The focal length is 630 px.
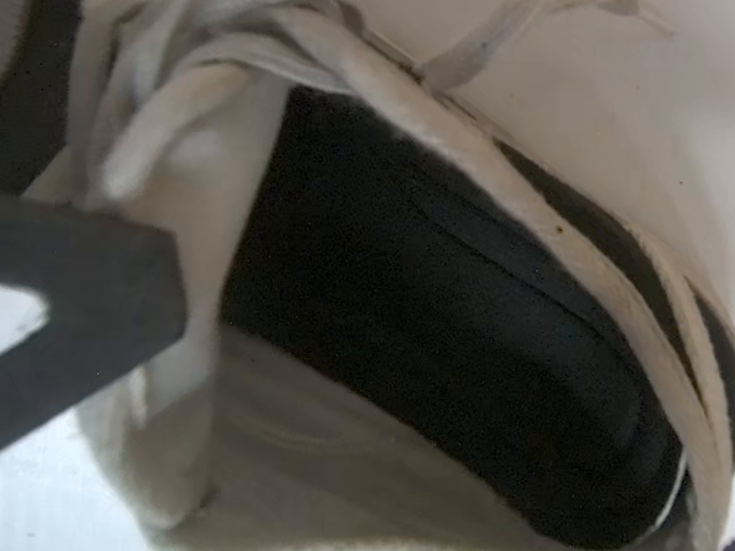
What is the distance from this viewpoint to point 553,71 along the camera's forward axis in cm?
18.4

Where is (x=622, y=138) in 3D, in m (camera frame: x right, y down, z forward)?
(0.079, -0.040, 0.184)

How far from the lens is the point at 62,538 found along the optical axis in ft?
0.815

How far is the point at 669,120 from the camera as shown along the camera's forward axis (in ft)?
0.590

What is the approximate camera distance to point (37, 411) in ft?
0.342

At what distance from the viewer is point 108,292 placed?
103 mm

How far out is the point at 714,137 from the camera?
0.178 metres

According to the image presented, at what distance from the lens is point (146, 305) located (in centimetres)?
10.5

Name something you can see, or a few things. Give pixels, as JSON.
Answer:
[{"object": "black insole", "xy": [461, 335]}, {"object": "laces", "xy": [196, 41]}]

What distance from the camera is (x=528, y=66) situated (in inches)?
7.30
